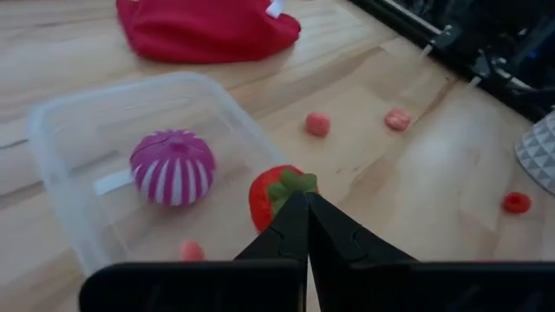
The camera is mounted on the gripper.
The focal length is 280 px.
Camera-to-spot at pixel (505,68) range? 57.6cm
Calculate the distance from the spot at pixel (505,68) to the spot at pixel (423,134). 38.0cm
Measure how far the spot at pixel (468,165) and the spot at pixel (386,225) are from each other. 18.6cm
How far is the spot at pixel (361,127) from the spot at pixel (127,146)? 24.7cm
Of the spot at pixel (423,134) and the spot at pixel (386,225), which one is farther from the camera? the spot at pixel (423,134)
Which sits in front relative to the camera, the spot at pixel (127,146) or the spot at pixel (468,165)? the spot at pixel (127,146)
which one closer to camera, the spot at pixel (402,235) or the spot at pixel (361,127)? the spot at pixel (402,235)
